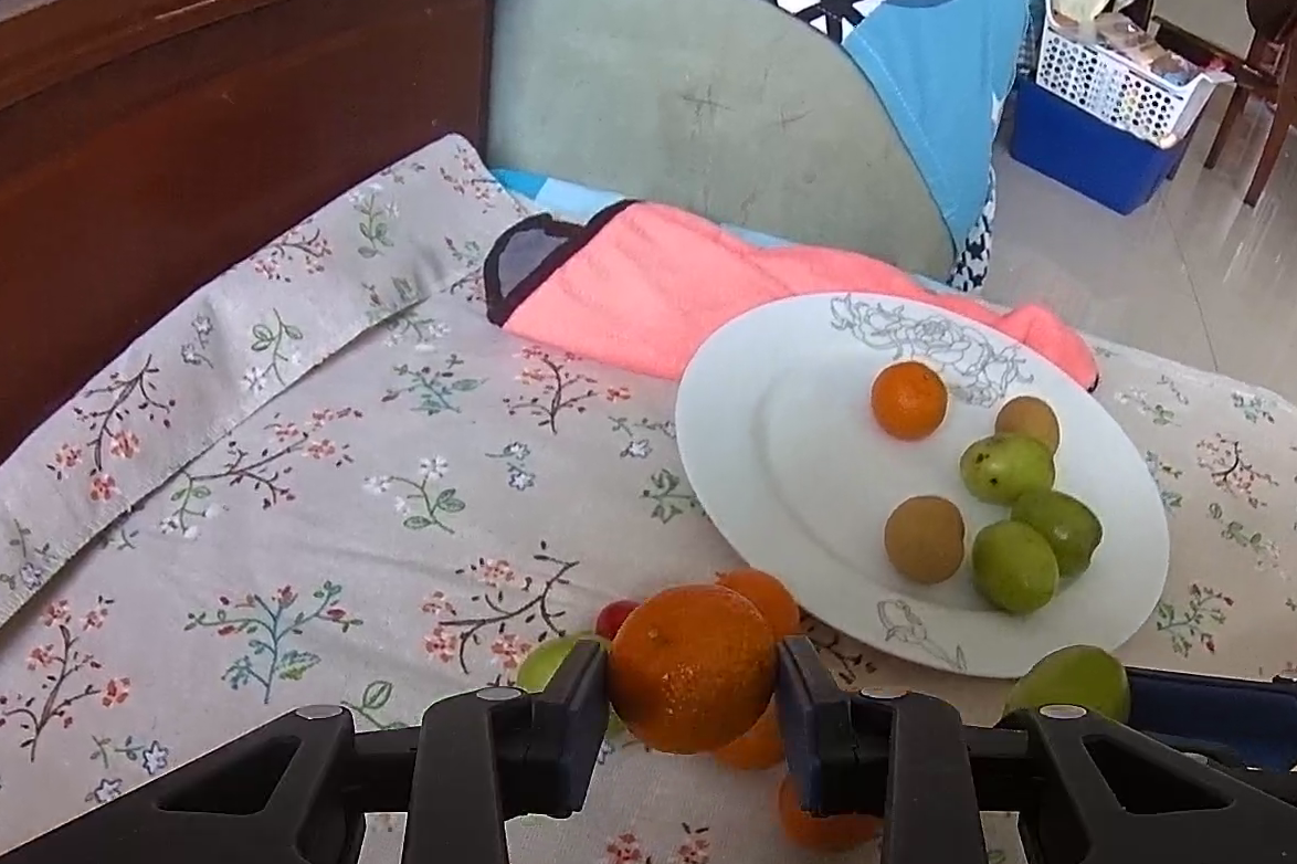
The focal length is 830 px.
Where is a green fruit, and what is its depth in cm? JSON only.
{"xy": [1013, 561], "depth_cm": 25.9}
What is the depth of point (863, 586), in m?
0.263
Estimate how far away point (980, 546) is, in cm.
26.9
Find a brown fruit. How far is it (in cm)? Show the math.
Position in the image: (927, 531)
Opposite edges: (924, 495), (924, 583)
Span in pixels = 583 − 495 = 88 px
Actual span ≈ 3.0 cm
Distance from the camera = focal length × actual span ÷ span in pixels = 830 × 3.0 ÷ 88 = 28.3 cm
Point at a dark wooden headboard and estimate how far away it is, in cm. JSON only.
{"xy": [55, 162], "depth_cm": 21.0}
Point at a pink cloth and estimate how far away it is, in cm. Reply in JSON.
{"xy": [663, 276], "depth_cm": 36.9}
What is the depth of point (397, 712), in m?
0.216
